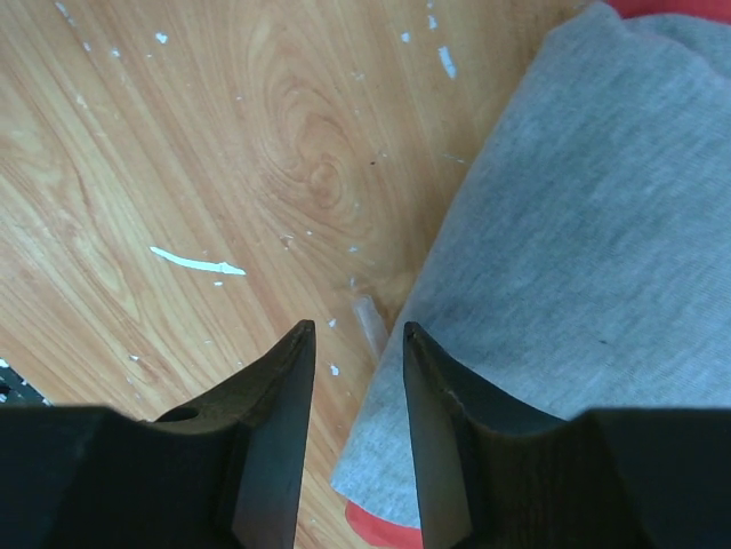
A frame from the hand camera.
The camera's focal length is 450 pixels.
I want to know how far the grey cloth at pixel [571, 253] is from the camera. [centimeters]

11.7 cm

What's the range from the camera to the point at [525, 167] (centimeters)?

11.4 cm

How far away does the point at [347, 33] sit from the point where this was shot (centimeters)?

11.9 cm

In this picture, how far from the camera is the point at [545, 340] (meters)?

0.132 m

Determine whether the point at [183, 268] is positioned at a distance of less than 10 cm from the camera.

no

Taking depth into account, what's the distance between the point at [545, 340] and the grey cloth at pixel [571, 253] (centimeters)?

2.9 cm

